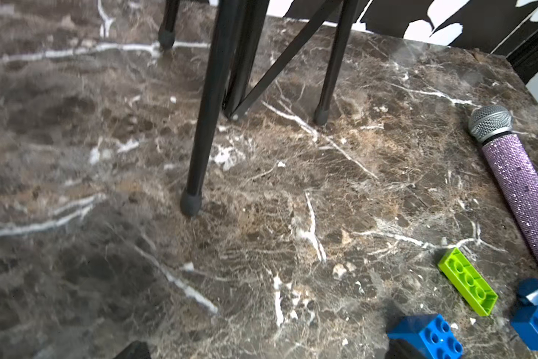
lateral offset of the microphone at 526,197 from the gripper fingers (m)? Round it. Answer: Laterally, the microphone at 526,197 lies away from the gripper tips by 0.36 m right.
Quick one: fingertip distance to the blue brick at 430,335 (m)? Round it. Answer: From the end effector fingertips to the blue brick at 430,335 it is 0.18 m.
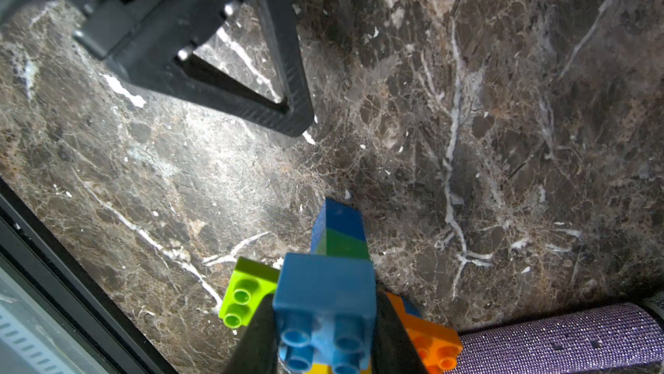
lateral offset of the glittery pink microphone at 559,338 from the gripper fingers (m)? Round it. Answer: Laterally, the glittery pink microphone at 559,338 lies away from the gripper tips by 0.21 m right.
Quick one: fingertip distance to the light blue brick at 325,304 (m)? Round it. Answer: From the end effector fingertips to the light blue brick at 325,304 it is 0.02 m.
